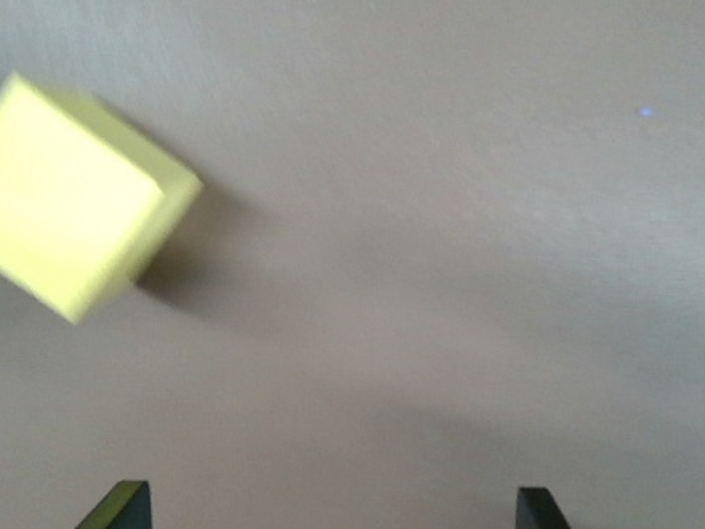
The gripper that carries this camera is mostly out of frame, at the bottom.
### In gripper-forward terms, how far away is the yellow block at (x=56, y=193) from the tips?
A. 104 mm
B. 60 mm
B.

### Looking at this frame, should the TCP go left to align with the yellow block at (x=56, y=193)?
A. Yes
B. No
A.

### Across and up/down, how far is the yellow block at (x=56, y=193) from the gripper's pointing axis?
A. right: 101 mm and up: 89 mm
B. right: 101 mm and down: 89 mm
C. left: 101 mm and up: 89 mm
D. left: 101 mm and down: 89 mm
C.

